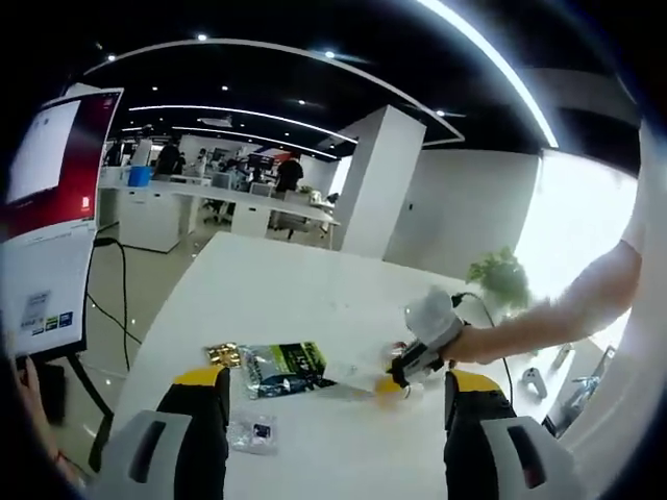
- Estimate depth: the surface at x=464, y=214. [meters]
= 2.575
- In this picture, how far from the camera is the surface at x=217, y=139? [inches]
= 185.6
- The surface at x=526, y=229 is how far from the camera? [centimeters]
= 174.0
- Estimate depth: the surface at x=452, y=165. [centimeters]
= 279.5
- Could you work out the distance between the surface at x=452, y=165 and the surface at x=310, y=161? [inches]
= 159.8
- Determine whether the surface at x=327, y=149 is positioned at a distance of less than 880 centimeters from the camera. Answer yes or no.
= yes
